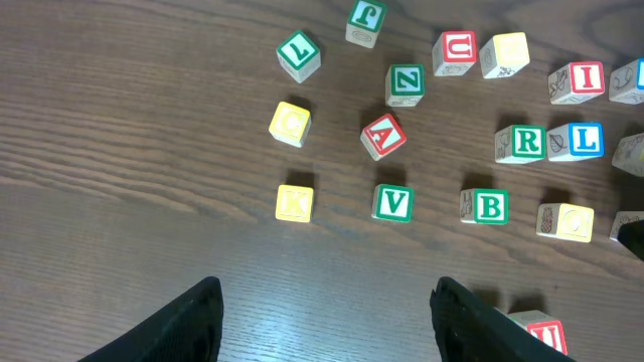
### Along the direction of approach, how far does the yellow block at column 294, row 207 lie ahead of the tips? Answer in centimeters. Number only.
17.4

### sideways move needed to align with the yellow cube at column 289, row 127? Answer in centimeters.
3.1 to the left

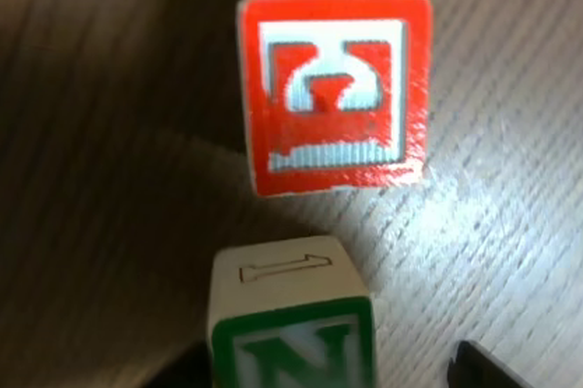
### sideways move needed to align with the small wooden cube at column 291, row 323? Answer in centimeters.
0.5 to the left

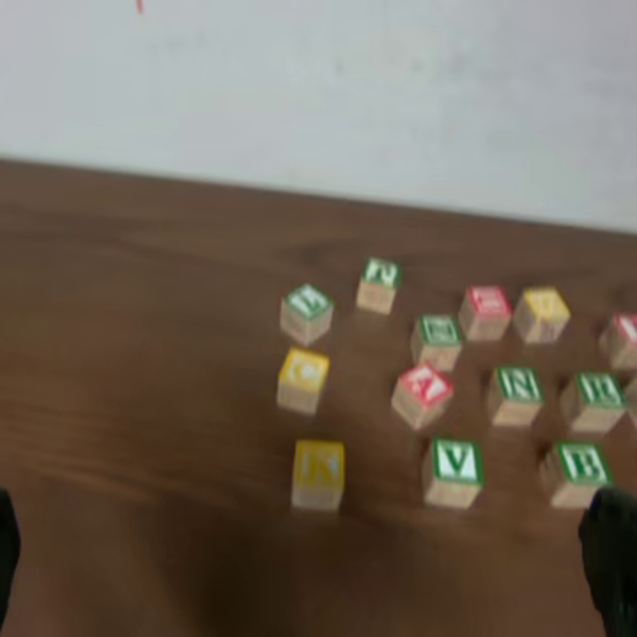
### sideways move needed to align with the yellow block at column 319, row 453? Answer in centimeters.
1.6 to the right

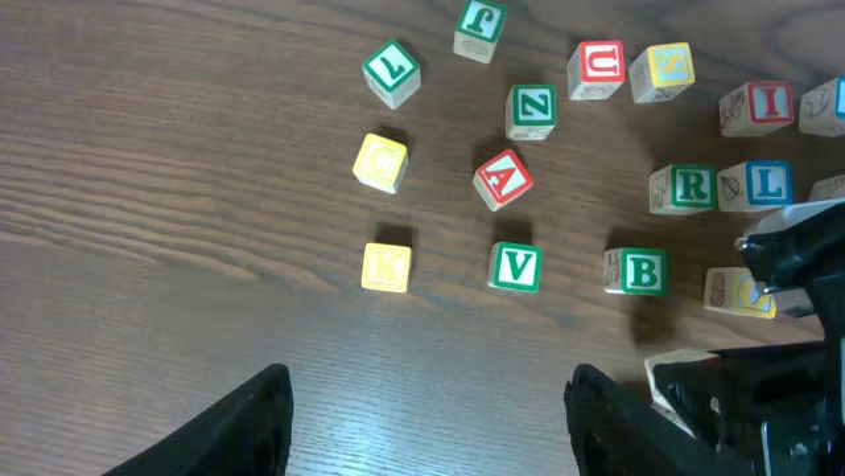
### sideways move needed to align with the small wooden cube at column 662, row 72? Answer in centimeters.
16.4 to the right

